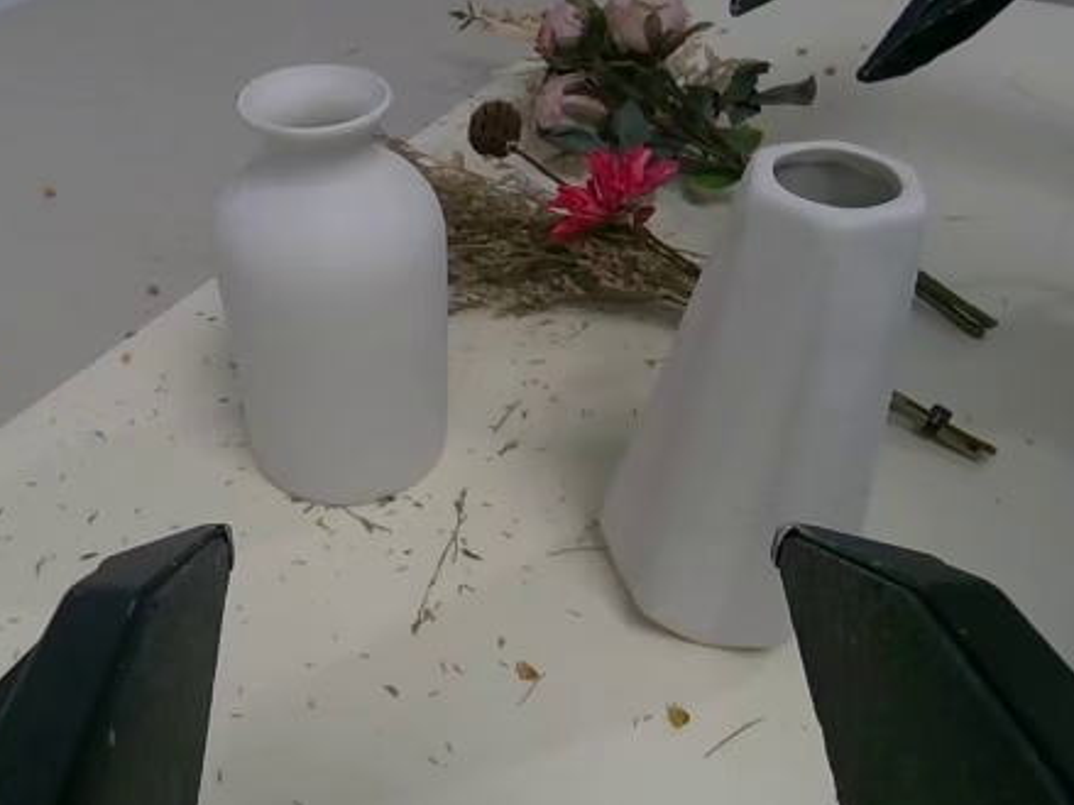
Query: Looking at the picture, what's the actual width of the bottle-shaped white vase @ 759,431? Roughly is fine. Tell me briefly.
Result: Close to 6 centimeters.
Query: how far away is the bottle-shaped white vase @ 759,431 from the camera in this shot
Roughly is fine. Tell me briefly.
Result: 24 centimeters.
